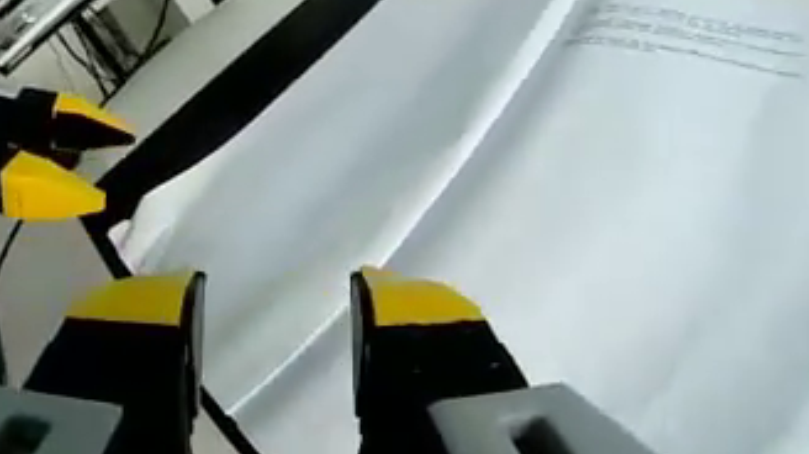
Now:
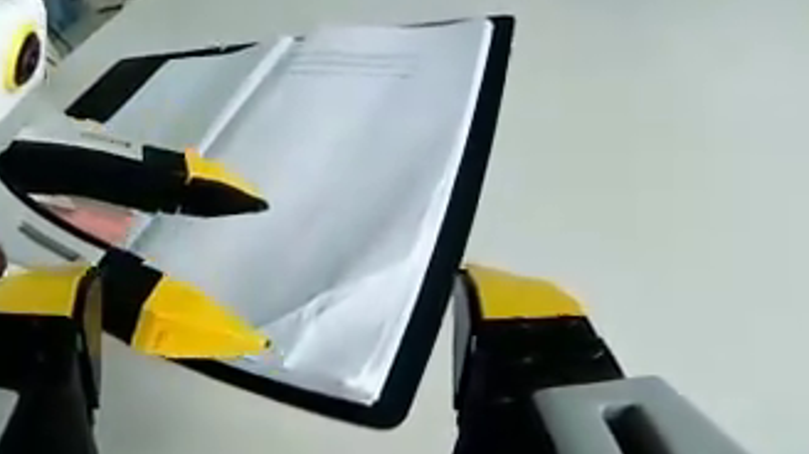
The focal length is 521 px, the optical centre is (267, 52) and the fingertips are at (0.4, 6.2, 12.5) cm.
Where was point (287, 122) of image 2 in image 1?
[628, 122]
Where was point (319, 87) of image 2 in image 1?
[665, 73]
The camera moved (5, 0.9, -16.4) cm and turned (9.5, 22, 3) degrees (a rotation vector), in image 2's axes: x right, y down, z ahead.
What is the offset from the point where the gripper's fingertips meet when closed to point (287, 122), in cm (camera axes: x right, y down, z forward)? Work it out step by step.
Match in image 1: (628, 122)
Lens distortion: too large to triangulate
Estimated depth ~ 36.7 cm
Right of the camera = (x - centre x) * depth / focal length = (287 - 267) * 36.7 / 521 = 1.4 cm
Down from the camera = (y - centre y) * depth / focal length = (122 - 52) * 36.7 / 521 = 4.9 cm
From the fingertips = (right, down, depth) - fingertips = (1.4, 4.9, 36.7) - (0.4, 6.2, 12.5) = (1.0, -1.3, 24.2) cm
If I closed now, would that point be between the fingertips? no
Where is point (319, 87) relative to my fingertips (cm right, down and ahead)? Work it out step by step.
Match in image 1: (665, 73)
Lens distortion: too large to triangulate
Estimated depth ~ 39.0 cm
Right of the camera = (x - centre x) * depth / focal length = (319 - 267) * 39.0 / 521 = 3.9 cm
Down from the camera = (y - centre y) * depth / focal length = (87 - 52) * 39.0 / 521 = 2.6 cm
From the fingertips = (right, down, depth) - fingertips = (3.9, 2.6, 39.0) - (0.4, 6.2, 12.5) = (3.5, -3.6, 26.5) cm
If I closed now, would that point be between the fingertips? no
